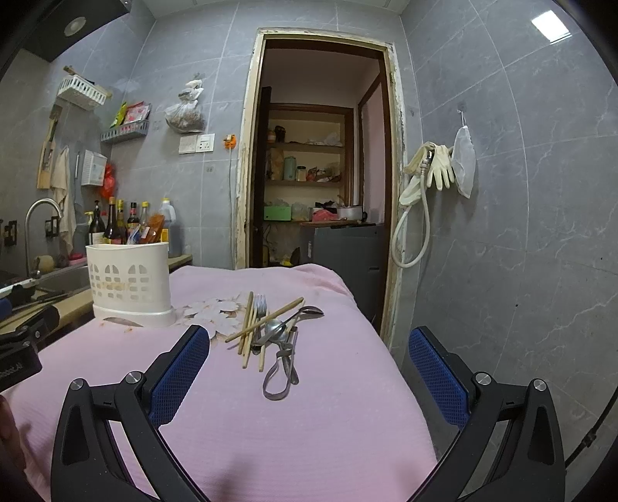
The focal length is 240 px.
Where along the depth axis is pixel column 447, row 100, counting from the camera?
Looks like 70.3 cm.

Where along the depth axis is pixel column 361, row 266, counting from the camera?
Looks like 144.9 cm.

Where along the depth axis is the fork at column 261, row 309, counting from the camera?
Looks like 42.6 cm.

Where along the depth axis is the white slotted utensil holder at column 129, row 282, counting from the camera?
Looks like 29.2 cm.

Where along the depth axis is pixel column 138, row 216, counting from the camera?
Looks like 91.2 cm.

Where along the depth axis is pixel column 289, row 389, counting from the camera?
Looks like 21.1 cm.

